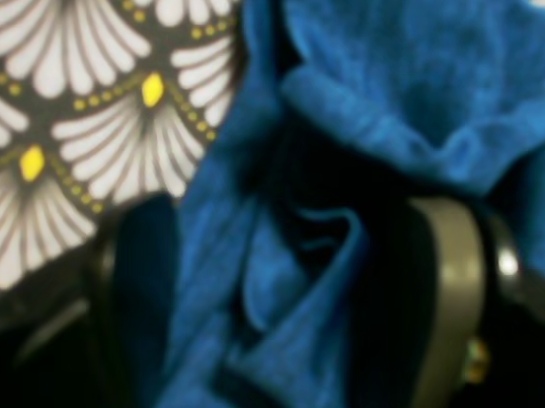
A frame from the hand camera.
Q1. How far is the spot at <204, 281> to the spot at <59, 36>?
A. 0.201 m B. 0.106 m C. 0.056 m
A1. C

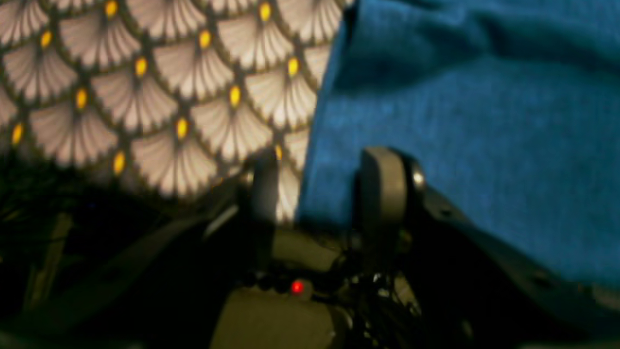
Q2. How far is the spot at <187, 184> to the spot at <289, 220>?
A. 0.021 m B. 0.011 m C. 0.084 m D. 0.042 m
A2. D

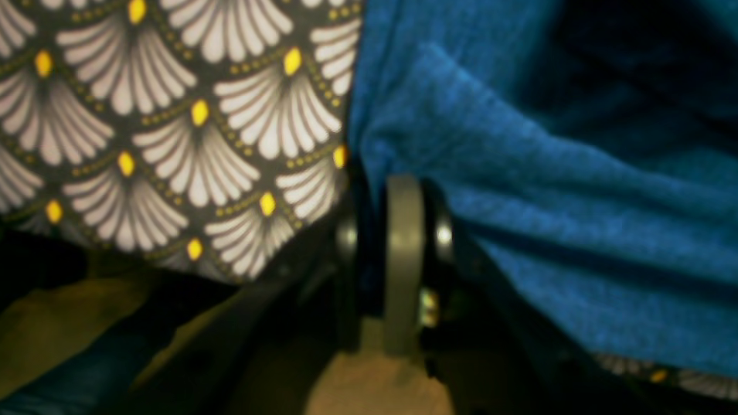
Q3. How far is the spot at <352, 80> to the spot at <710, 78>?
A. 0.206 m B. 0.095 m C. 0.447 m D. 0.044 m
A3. B

